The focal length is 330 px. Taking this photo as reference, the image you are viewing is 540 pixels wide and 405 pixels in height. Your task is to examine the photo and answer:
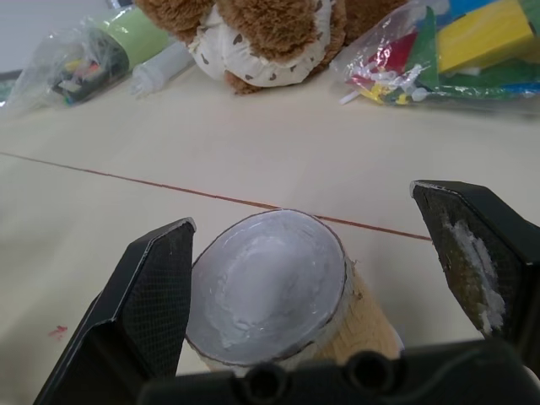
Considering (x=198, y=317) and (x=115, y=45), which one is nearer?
(x=198, y=317)

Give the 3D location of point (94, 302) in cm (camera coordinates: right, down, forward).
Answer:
(-3.3, 1.9, 6.4)

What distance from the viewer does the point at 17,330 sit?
7.65 inches

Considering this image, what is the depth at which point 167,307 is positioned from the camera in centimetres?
7.8

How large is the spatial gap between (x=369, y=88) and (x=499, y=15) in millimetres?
95

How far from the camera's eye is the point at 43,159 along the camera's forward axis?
0.373 m

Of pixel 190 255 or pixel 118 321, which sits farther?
pixel 190 255

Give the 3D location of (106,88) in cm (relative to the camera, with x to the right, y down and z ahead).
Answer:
(-25.1, -18.1, 52.2)

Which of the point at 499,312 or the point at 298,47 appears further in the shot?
the point at 298,47

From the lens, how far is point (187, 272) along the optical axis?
3.87 inches

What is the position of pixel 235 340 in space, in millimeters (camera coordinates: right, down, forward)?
(-8, 35, 84)

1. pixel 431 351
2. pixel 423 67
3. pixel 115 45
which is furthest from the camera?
pixel 115 45

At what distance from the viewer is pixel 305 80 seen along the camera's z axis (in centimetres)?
36.1

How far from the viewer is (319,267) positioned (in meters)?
0.090

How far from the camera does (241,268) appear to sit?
0.316 ft

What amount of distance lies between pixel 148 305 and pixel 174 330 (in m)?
0.015

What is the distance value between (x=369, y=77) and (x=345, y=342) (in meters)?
0.247

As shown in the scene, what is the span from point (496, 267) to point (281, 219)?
0.187 feet

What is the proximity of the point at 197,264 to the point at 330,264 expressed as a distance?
0.041 metres

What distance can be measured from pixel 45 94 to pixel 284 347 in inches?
23.05

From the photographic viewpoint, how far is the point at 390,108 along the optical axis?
0.276m

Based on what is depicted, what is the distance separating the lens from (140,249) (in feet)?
0.247

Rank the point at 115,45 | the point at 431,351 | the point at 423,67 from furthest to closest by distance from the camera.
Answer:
1. the point at 115,45
2. the point at 423,67
3. the point at 431,351
